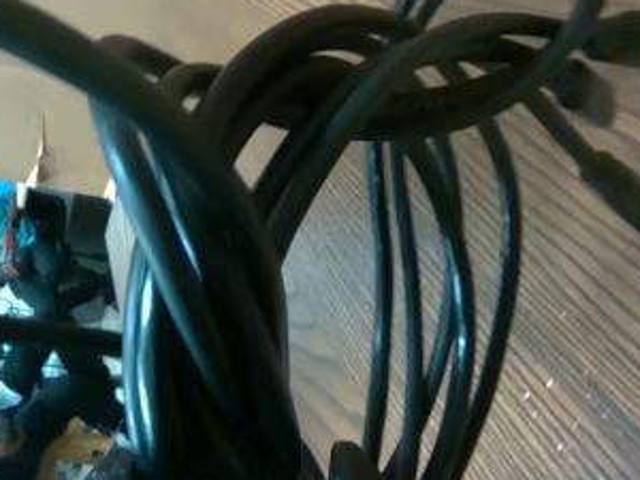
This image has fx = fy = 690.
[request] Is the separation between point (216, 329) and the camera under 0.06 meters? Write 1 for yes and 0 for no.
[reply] 0
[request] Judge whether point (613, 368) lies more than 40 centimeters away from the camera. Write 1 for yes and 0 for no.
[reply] 0
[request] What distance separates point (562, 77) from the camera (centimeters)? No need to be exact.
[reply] Maybe 25 centimeters.
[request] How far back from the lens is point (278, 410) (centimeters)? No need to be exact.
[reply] Roughly 9 centimeters from the viewpoint.
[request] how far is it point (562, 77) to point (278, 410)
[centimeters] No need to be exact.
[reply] The distance is about 20 centimeters.
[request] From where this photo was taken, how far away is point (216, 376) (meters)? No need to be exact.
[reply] Estimated at 0.08 meters.
